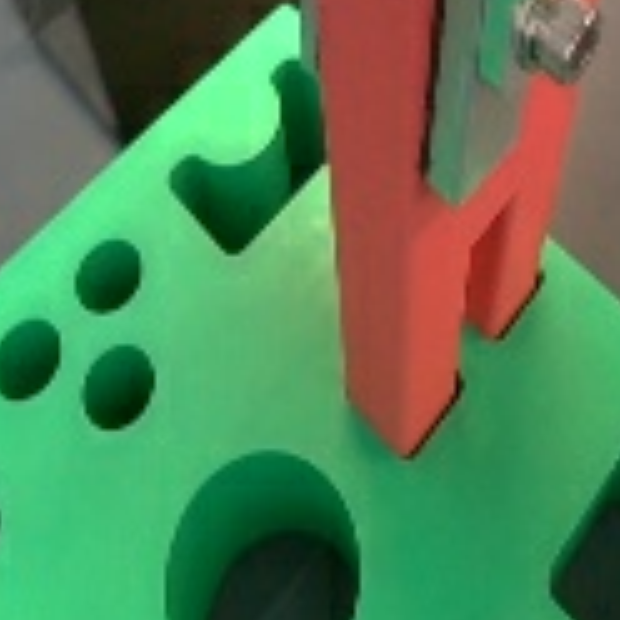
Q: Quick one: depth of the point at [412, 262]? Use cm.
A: 15.7 cm.
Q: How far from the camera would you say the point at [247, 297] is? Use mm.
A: That's 247 mm.
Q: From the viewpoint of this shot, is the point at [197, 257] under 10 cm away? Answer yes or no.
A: No.
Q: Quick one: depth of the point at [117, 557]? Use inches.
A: 8.6 in.
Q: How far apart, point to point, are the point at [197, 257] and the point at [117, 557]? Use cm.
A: Looks like 7.4 cm.
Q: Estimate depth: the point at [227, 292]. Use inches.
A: The camera is 9.8 in from the point at [227, 292].
